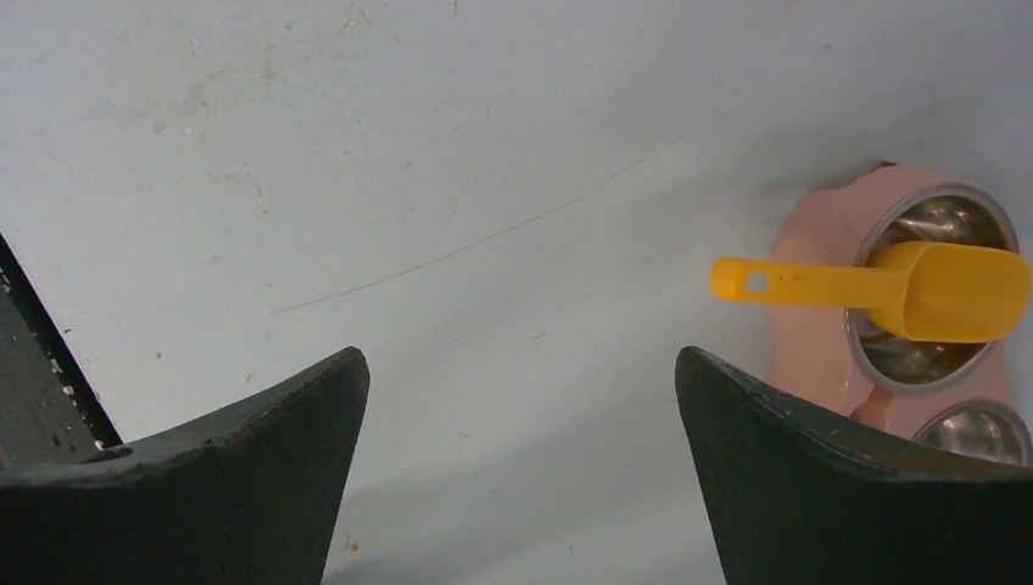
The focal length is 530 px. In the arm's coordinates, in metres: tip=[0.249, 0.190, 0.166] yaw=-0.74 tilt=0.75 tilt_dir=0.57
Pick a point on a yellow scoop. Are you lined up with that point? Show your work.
Yellow scoop: pixel (941, 291)
Spot straight below the gripper: (455, 280)
Offset right in the picture ≈ 0.286 m
Offset up in the picture ≈ -0.011 m
Picture right, in the arm's axes = (cos(yaw), sin(yaw)) = (cos(-0.74), sin(-0.74)) = (0.738, -0.674)
Picture up, in the arm's axes = (-sin(yaw), cos(yaw)) = (0.674, 0.738)
Move = offset right × picture right + offset up × picture up = 0.286 × (0.738, -0.674) + (-0.011) × (0.674, 0.738) = (0.204, -0.201) m
Goal = tip + move = (0.249, 0.190) + (0.204, -0.201) = (0.453, -0.011) m
Distance to move = √(0.204² + (-0.201)²) = 0.286 m
Lined up (within 0.02 m)? 0.286 ≥ 0.02, so no
